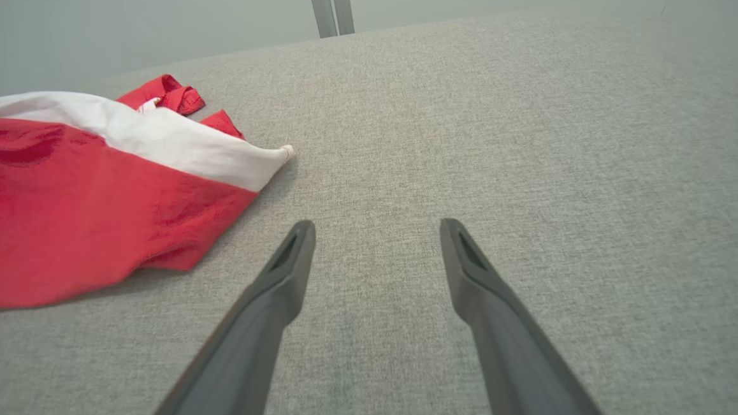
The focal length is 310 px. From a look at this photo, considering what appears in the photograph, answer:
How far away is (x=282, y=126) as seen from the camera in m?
0.235

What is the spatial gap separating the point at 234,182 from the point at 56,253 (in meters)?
0.115

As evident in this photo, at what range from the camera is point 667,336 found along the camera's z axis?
12.6 cm

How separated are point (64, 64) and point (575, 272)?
1010mm

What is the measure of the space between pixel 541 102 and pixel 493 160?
7.3 centimetres

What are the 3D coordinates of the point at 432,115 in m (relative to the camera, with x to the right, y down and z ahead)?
(0.046, -0.066, 0.225)

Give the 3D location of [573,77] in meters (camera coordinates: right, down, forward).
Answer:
(0.160, -0.101, 0.241)

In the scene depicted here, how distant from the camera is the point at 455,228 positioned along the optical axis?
10.0 centimetres

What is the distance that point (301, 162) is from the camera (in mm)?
207

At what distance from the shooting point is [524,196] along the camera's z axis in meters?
0.173

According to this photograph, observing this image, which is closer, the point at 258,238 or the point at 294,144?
the point at 258,238

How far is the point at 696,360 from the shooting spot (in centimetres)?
12.0

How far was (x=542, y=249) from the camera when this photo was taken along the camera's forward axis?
15.3 cm

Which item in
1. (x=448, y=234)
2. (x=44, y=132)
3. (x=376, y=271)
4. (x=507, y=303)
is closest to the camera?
(x=507, y=303)

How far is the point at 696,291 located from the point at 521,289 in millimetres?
76

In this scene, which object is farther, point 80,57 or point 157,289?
point 80,57

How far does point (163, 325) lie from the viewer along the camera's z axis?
15.0 centimetres
